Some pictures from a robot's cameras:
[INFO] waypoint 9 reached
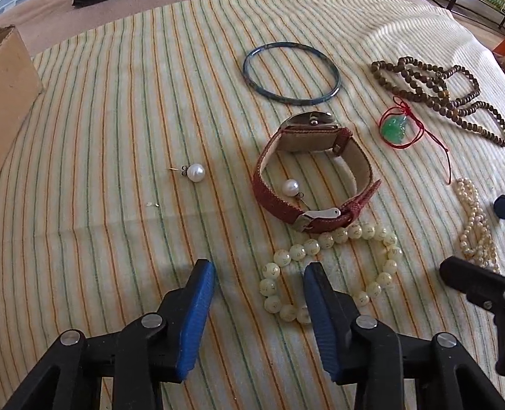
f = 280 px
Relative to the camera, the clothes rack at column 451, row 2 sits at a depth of 39 in.
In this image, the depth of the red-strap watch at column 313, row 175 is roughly 6 in.
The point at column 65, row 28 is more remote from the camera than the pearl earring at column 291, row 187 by 3 in.
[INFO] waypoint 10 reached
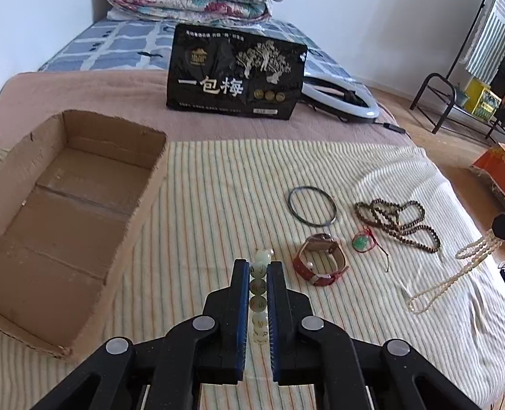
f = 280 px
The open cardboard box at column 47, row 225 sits 10 in from the camera.
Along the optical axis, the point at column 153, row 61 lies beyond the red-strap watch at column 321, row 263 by 11 in.
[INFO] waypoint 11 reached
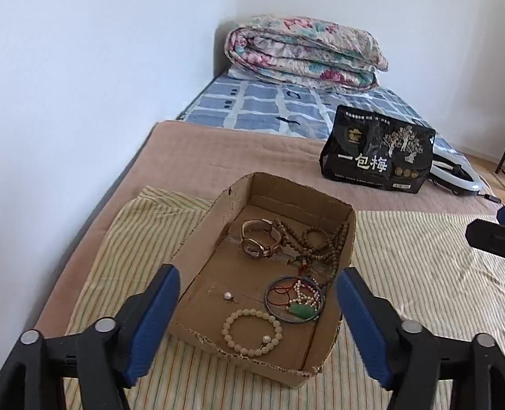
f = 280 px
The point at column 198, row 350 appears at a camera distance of 10 in.
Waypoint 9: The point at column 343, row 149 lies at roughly 6 in from the camera.
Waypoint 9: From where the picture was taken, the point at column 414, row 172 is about 6 in away.
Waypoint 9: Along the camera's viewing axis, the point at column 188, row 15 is 8 in out.
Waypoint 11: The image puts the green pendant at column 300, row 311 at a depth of 12 in.
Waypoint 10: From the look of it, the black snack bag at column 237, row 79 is 17 in from the camera.
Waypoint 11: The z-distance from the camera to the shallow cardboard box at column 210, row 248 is 14 in.
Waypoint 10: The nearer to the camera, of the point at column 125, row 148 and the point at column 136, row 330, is the point at column 136, row 330.
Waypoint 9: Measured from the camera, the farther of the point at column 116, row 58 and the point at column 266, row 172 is the point at column 116, row 58.
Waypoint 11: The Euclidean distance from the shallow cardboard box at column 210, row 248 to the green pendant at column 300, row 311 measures 5 in.
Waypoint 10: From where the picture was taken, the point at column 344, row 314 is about 11 in away.
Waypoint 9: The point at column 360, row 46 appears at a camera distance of 8 in.
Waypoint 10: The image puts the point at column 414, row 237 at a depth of 15 in.
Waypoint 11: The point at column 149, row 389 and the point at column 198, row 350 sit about 3 in from each other.
